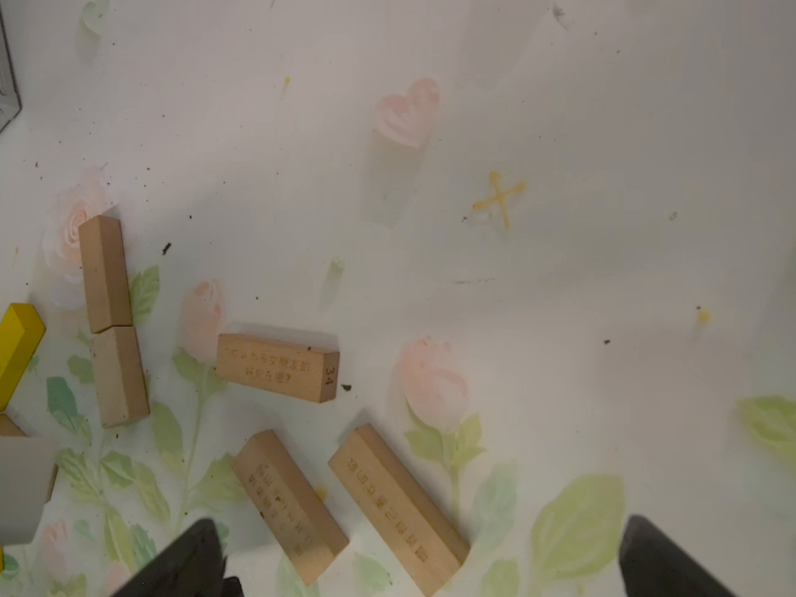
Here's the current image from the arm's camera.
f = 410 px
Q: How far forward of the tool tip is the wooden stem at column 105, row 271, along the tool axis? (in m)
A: Still 0.199m.
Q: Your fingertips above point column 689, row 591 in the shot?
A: Yes.
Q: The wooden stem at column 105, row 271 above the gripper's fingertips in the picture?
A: Yes.
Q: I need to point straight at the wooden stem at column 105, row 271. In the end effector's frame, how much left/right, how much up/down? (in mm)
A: You'd move 220mm left and 23mm down.
